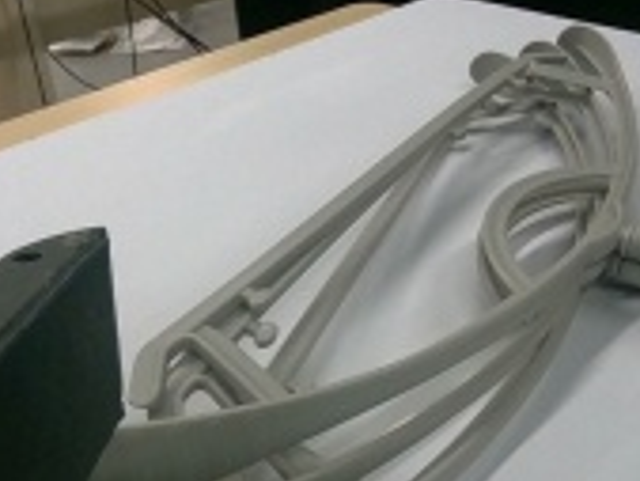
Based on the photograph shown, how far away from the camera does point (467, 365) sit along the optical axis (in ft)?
0.970

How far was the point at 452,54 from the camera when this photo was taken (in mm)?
584

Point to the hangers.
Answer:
(543, 232)

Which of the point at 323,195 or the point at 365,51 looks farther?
the point at 365,51

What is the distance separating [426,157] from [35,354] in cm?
36.5

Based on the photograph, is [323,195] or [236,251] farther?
[323,195]

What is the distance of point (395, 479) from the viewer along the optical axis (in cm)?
26.6

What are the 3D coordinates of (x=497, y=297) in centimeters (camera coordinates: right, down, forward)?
(7.4, 2.3, 33.9)

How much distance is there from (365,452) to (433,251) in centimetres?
14.6

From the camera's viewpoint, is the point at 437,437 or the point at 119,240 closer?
the point at 437,437

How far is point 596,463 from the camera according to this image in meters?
0.262

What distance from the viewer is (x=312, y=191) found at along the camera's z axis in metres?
0.432

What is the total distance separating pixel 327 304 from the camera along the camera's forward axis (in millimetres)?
330

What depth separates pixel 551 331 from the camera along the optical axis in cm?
30.8

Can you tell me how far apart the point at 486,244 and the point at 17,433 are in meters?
0.276

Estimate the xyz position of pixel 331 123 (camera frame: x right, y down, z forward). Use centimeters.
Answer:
(0.8, -7.3, 50.4)

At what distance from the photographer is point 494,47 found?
0.591 m

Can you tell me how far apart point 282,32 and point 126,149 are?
9.95 inches
